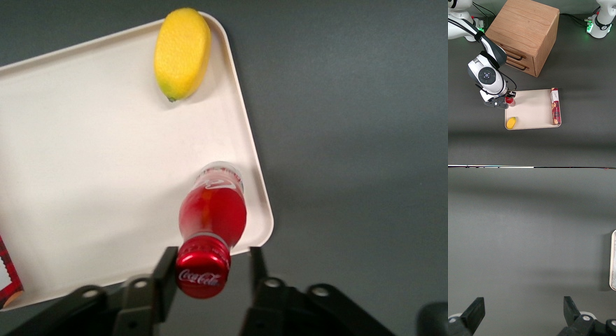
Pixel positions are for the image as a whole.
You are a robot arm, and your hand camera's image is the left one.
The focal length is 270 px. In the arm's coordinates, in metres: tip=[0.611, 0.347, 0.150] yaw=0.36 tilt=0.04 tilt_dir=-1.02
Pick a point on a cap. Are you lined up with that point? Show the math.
Cap: pixel (203, 273)
Where the gripper would land: (210, 260)
Error right in the image: about -0.002 m
Error up in the image: about 0.006 m (measured parallel to the ground, though from here the point appears below the landing spot)
Image right, in the arm's axes = (cos(yaw), sin(yaw)) = (cos(0.36), sin(0.36)) = (0.936, 0.352)
Image up, in the arm's axes = (-sin(yaw), cos(yaw)) = (-0.352, 0.936)
Move = error right * image right + error up * image up = -0.002 * (0.936, 0.352) + 0.006 * (-0.352, 0.936) = (-0.004, 0.005) m
Target = tip + move = (0.611, 0.347) + (-0.004, 0.005) = (0.607, 0.352) m
Length of the move = sqrt((-0.004)^2 + 0.005^2) = 0.006 m
Lined up (within 0.02 m)? 0.006 < 0.02, so yes
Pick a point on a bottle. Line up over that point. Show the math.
Bottle: pixel (212, 210)
Where the gripper would land: (210, 260)
Error right in the image: about 0.000 m
Error up in the image: about 0.021 m
Image right, in the arm's axes = (cos(yaw), sin(yaw)) = (cos(0.36), sin(0.36)) = (0.936, 0.352)
Image up, in the arm's axes = (-sin(yaw), cos(yaw)) = (-0.352, 0.936)
Move = error right * image right + error up * image up = 0.000 * (0.936, 0.352) + 0.021 * (-0.352, 0.936) = (-0.007, 0.020) m
Target = tip + move = (0.611, 0.347) + (-0.007, 0.020) = (0.604, 0.367) m
Length of the move = sqrt((-0.007)^2 + 0.020^2) = 0.021 m
Lined up already (within 0.02 m)? 0.021 >= 0.02, so no
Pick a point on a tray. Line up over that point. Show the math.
Tray: pixel (91, 140)
Where the gripper would land: (210, 260)
Error right in the image: about -0.136 m
Error up in the image: about 0.062 m
Image right, in the arm's axes = (cos(yaw), sin(yaw)) = (cos(0.36), sin(0.36)) = (0.936, 0.352)
Image up, in the arm's axes = (-sin(yaw), cos(yaw)) = (-0.352, 0.936)
Move = error right * image right + error up * image up = -0.136 * (0.936, 0.352) + 0.062 * (-0.352, 0.936) = (-0.149, 0.010) m
Target = tip + move = (0.611, 0.347) + (-0.149, 0.010) = (0.462, 0.357) m
Length of the move = sqrt((-0.149)^2 + 0.010^2) = 0.149 m
Lined up already (within 0.02 m)? 0.149 >= 0.02, so no
